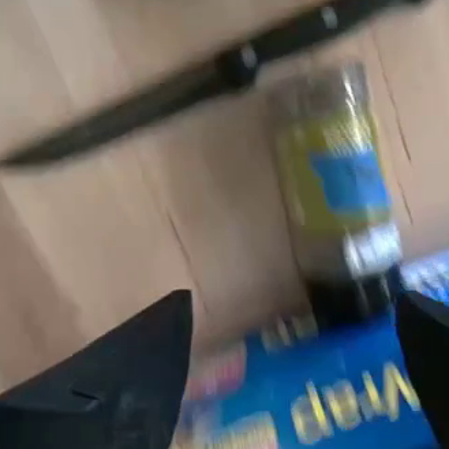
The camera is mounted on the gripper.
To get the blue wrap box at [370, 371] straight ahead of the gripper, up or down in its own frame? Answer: For pointing at the blue wrap box at [370, 371], the required vertical shift in the tool frame is down.
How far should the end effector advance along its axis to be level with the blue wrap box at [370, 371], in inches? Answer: The gripper's remaining advance to be level with the blue wrap box at [370, 371] is 2.0 in.
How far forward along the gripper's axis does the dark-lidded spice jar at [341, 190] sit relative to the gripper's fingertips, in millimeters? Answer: The forward distance from the fingertips along the approach axis to the dark-lidded spice jar at [341, 190] is 84 mm.
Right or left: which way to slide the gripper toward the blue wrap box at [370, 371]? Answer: In this image, the blue wrap box at [370, 371] sits on the gripper's right.
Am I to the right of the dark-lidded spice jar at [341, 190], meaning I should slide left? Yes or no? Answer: no
